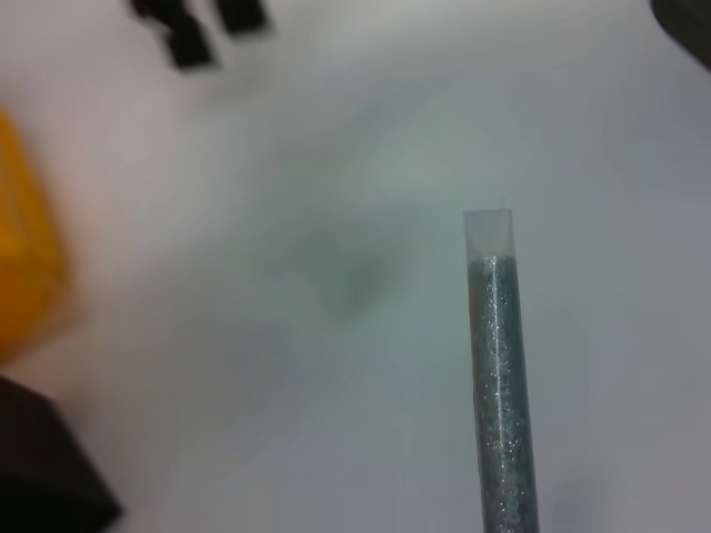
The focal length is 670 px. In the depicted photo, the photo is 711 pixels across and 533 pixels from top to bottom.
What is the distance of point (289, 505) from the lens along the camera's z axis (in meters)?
0.271

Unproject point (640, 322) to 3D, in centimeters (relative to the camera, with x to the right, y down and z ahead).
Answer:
(11.5, 2.1, 26.9)

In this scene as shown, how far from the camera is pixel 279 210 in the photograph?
33.5 cm

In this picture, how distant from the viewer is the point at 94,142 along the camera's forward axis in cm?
38.6

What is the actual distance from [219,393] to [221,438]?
0.065 ft

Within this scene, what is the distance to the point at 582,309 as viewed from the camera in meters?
0.276

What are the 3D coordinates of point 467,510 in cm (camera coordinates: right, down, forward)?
(4.4, 9.0, 25.4)

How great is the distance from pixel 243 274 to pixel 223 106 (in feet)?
0.352

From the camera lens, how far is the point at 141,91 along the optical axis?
0.395 metres

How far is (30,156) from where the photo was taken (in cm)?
39.4

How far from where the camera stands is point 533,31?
34.4cm

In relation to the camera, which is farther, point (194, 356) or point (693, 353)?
point (194, 356)

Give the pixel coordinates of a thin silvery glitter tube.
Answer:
(500, 379)

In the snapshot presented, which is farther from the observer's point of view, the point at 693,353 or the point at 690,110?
the point at 690,110

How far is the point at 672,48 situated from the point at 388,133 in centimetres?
13.8

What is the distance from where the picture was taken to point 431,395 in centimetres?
27.6

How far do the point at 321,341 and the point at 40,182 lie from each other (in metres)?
0.199

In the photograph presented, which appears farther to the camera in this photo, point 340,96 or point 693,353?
point 340,96
